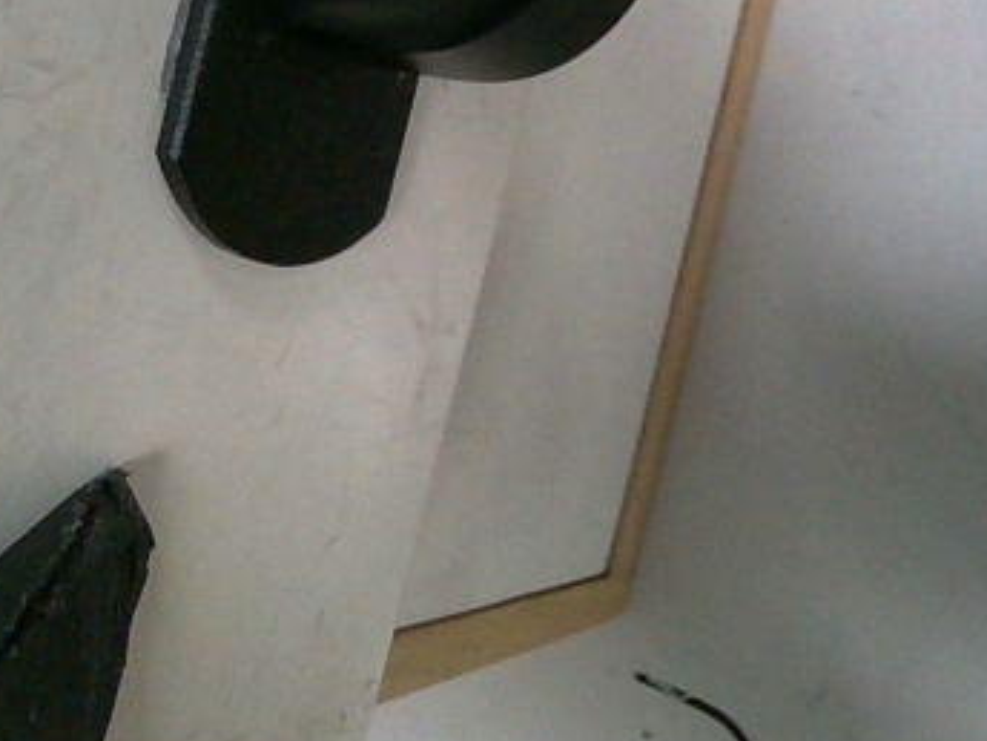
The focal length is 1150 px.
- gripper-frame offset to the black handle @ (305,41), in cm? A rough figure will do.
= 2 to the left; 3 up; 2 forward
